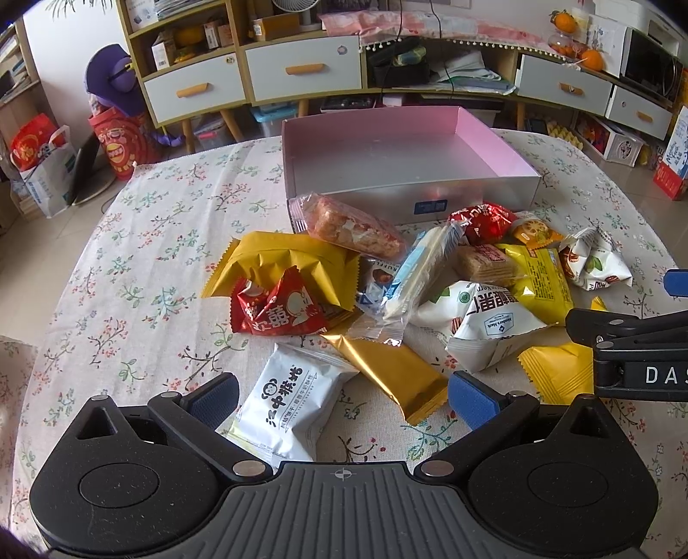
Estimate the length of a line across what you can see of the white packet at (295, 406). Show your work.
Real span ≈ 5.1 cm
Opposite edges: (254, 386), (327, 422)
Span in the image = √((327 - 254)² + (422 - 386)²) = 81 px
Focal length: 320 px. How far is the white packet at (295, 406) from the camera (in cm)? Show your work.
Distance from the camera = focal length × real span / span in the image = 320 × 5.1 / 81 = 20.1 cm
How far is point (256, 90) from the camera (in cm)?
89.1
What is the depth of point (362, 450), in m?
0.180
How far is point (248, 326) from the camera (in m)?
0.234
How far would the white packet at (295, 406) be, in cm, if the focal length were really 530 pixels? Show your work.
Distance from the camera = focal length × real span / span in the image = 530 × 5.1 / 81 = 33.4 cm
